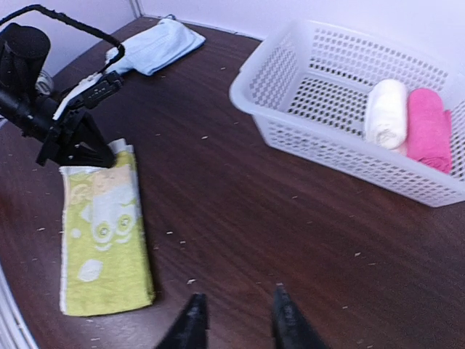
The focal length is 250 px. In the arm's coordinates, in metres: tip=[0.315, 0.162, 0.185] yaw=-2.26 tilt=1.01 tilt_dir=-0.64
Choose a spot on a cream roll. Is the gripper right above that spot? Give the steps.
Cream roll: pixel (386, 113)
Spot straight below the gripper: (251, 313)
Gap right in the image: about 0.198 m
Gap up in the image: about 0.222 m
Image right, in the arm's axes = (cos(yaw), sin(yaw)) = (cos(-2.26), sin(-2.26)) = (-0.636, -0.772)
Image up, in the arm's axes = (-sin(yaw), cos(yaw)) = (0.772, -0.636)
Move = gap right * image right + gap up * image up = 0.198 * (-0.636, -0.772) + 0.222 * (0.772, -0.636) = (0.045, -0.294) m
Goal = tip + move = (0.315, 0.162) + (0.045, -0.294) = (0.360, -0.132) m
Length of the move = sqrt(0.045^2 + (-0.294)^2) = 0.297 m
Lined up (within 0.02 m)? 0.297 >= 0.02, so no
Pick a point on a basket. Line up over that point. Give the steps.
Basket: pixel (328, 149)
Spot straight below the gripper: (251, 313)
Gap right in the image: about 0.095 m
Gap up in the image: about 0.163 m
Image right, in the arm's axes = (cos(yaw), sin(yaw)) = (cos(-2.26), sin(-2.26)) = (-0.636, -0.772)
Image up, in the arm's axes = (-sin(yaw), cos(yaw)) = (0.772, -0.636)
Move = gap right * image right + gap up * image up = 0.095 * (-0.636, -0.772) + 0.163 * (0.772, -0.636) = (0.065, -0.177) m
Goal = tip + move = (0.315, 0.162) + (0.065, -0.177) = (0.380, -0.015) m
Length of the move = sqrt(0.065^2 + (-0.177)^2) = 0.189 m
Lined up before moving (within 0.02 m)? 0.189 >= 0.02, so no
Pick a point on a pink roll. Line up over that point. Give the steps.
Pink roll: pixel (429, 126)
Spot straight below the gripper: (251, 313)
Gap right in the image: about 0.256 m
Gap up in the image: about 0.189 m
Image right, in the arm's axes = (cos(yaw), sin(yaw)) = (cos(-2.26), sin(-2.26)) = (-0.636, -0.772)
Image up, in the arm's axes = (-sin(yaw), cos(yaw)) = (0.772, -0.636)
Move = gap right * image right + gap up * image up = 0.256 * (-0.636, -0.772) + 0.189 * (0.772, -0.636) = (-0.017, -0.318) m
Goal = tip + move = (0.315, 0.162) + (-0.017, -0.318) = (0.298, -0.156) m
Length of the move = sqrt((-0.017)^2 + (-0.318)^2) = 0.318 m
Lined up before moving (within 0.02 m)? 0.318 >= 0.02, so no
